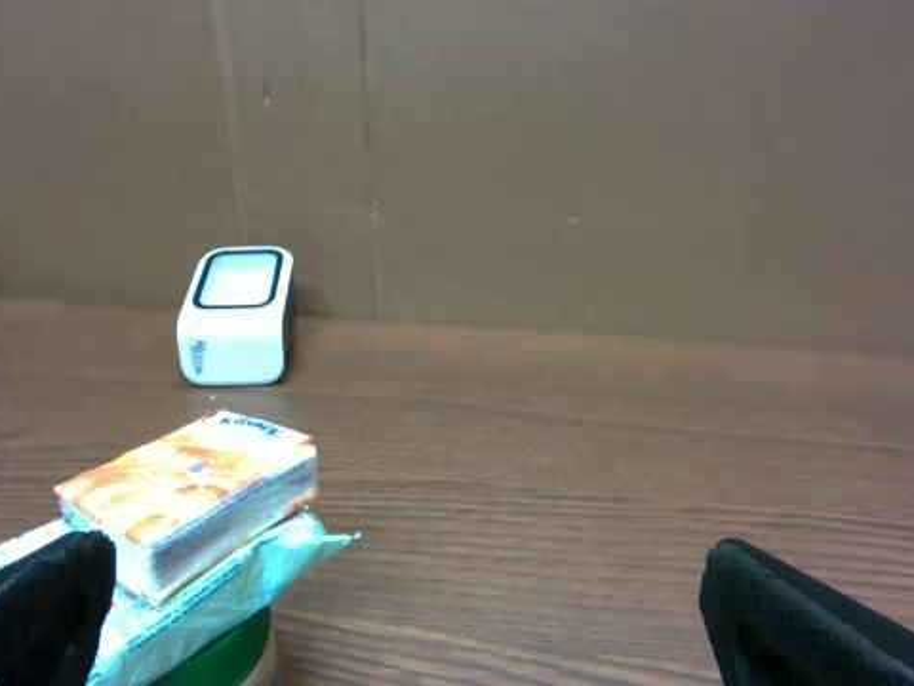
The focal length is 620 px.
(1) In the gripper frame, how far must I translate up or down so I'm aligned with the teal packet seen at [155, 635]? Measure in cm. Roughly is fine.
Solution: 9 cm down
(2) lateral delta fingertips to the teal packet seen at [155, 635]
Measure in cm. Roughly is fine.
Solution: 8 cm left
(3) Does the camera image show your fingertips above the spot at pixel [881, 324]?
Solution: no
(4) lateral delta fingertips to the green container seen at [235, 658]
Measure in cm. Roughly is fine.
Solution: 6 cm left
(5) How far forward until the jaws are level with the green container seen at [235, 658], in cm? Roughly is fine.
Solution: 8 cm
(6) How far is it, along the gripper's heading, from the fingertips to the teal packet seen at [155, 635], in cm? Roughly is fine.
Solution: 6 cm
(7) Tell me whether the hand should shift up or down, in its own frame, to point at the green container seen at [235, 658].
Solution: down
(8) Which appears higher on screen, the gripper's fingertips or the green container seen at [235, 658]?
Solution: the gripper's fingertips
